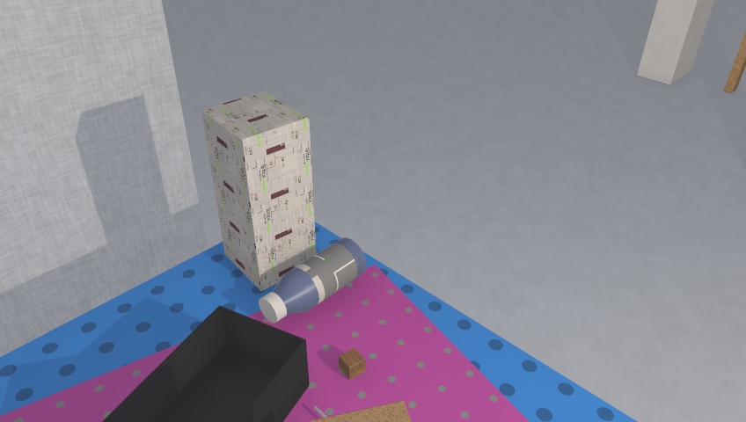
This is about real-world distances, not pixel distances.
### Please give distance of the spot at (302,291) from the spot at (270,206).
~0.10 metres.

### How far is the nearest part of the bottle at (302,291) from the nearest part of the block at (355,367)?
~0.07 metres.

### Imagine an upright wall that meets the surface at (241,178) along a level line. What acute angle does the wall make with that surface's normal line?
~90 degrees.

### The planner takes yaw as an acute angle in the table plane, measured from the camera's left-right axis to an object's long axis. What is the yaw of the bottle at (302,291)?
~47 degrees.

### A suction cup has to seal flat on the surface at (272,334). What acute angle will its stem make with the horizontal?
~0 degrees.

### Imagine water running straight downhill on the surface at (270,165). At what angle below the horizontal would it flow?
~90 degrees.

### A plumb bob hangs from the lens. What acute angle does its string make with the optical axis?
~55 degrees.

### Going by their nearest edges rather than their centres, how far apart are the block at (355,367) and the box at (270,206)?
~0.14 metres.

